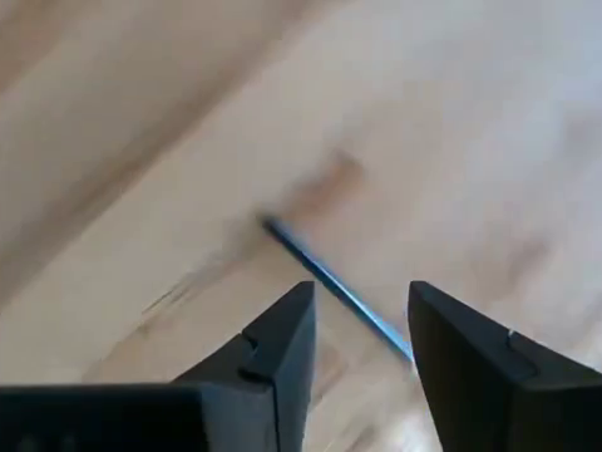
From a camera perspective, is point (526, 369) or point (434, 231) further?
point (434, 231)

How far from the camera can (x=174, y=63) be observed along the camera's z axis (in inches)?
4.82

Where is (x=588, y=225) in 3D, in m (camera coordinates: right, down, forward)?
(0.143, 0.000, 0.191)

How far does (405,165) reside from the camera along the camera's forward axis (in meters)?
0.153

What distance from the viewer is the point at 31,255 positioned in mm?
132

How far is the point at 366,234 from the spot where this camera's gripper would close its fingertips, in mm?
55

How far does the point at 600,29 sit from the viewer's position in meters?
0.154

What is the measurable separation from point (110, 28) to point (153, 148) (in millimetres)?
34

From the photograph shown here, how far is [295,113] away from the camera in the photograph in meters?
0.136

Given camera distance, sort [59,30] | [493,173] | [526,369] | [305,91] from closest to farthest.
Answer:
[526,369], [59,30], [305,91], [493,173]

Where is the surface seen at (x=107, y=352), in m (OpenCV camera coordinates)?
(-0.069, 0.045, 0.150)

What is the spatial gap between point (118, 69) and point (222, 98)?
0.030 metres

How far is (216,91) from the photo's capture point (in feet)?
0.420

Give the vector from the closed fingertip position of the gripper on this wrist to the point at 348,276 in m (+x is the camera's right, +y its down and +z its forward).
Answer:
(0.001, 0.002, 0.057)

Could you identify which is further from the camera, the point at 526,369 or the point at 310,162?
the point at 310,162

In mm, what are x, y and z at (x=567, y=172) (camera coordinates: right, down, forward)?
(121, -24, 176)

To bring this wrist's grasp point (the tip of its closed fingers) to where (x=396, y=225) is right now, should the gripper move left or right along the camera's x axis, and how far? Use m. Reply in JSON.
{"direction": "right", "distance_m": 0.021}

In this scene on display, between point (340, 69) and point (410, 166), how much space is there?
0.045m

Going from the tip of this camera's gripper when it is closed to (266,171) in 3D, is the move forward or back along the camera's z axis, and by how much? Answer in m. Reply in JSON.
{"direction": "forward", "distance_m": 0.033}

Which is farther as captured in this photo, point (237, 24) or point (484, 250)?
point (484, 250)

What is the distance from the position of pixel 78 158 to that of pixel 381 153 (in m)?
0.099

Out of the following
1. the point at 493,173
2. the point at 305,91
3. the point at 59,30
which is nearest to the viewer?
the point at 59,30

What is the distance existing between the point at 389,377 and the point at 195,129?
0.141 m

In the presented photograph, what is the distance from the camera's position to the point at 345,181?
150 mm

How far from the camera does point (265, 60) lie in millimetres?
128

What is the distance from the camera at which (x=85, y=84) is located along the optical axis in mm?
119
